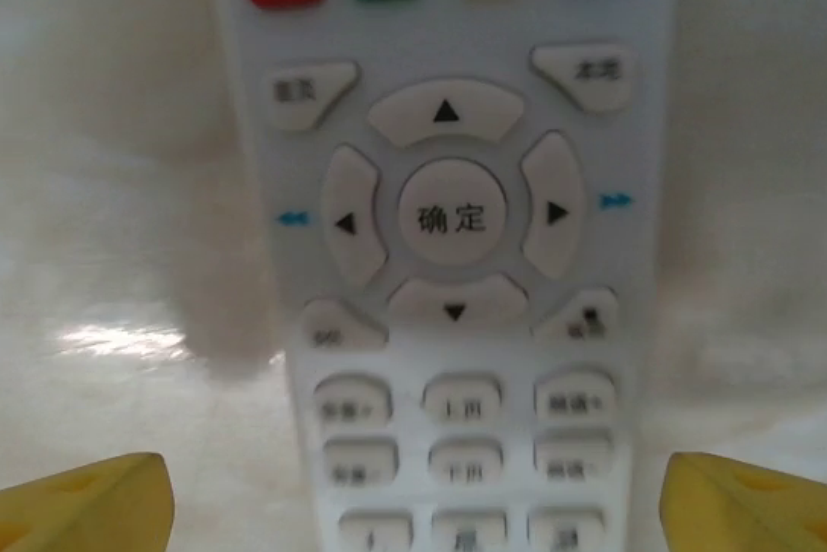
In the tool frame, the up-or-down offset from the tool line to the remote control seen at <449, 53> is 64 mm up.
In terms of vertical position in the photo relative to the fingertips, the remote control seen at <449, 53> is further up.
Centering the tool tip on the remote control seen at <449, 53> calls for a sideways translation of 3 mm right.
